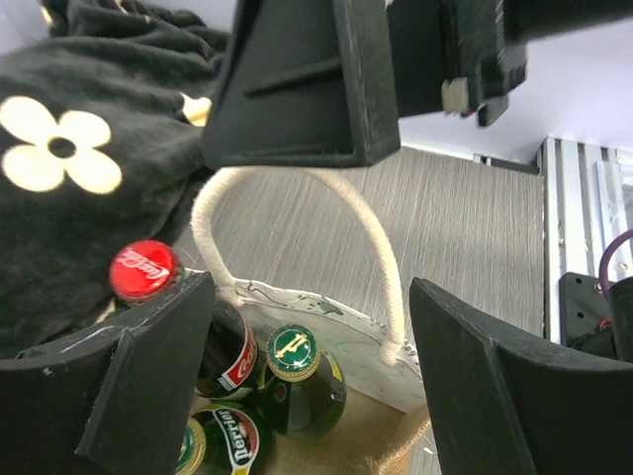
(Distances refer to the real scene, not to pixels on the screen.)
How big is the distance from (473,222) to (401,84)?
318 mm

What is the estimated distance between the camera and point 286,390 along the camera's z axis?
24.2 centimetres

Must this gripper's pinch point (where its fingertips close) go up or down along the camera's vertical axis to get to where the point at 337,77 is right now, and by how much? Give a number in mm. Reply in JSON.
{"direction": "up", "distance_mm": 58}

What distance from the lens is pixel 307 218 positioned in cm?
46.3

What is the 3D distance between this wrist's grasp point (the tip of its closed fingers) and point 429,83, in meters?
0.106

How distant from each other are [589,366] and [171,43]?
53.9 cm

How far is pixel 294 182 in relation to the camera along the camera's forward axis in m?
0.491

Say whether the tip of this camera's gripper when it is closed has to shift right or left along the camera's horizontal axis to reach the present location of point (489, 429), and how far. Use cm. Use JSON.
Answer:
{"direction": "right", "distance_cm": 4.0}

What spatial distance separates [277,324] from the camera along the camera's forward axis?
28.0cm

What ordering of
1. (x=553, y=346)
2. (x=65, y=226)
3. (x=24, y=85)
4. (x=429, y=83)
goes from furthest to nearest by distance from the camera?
(x=24, y=85), (x=65, y=226), (x=429, y=83), (x=553, y=346)

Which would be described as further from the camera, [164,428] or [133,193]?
[133,193]

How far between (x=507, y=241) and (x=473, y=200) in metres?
0.066

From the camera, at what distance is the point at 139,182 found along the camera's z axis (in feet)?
1.198

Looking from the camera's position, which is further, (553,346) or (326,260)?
(326,260)

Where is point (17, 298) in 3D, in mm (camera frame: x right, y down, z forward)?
(-234, 46, 299)

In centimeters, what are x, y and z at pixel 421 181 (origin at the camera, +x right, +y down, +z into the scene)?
(13.3, -7.3, 49.1)

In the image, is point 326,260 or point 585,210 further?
point 585,210

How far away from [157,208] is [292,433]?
253 mm

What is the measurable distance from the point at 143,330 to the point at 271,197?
0.395 meters

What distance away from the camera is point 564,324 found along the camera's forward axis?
38.8 cm

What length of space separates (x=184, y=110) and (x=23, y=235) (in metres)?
0.239

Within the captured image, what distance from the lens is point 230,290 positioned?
0.840 feet

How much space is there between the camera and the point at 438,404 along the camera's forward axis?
0.384 ft

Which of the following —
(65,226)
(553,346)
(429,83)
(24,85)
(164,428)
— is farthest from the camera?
(24,85)

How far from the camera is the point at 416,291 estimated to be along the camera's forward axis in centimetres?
14.3

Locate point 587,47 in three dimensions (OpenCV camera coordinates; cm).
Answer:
(30.3, -21.4, 42.9)

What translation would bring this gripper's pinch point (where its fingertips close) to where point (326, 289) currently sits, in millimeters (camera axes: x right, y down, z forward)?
(13, 37, 267)
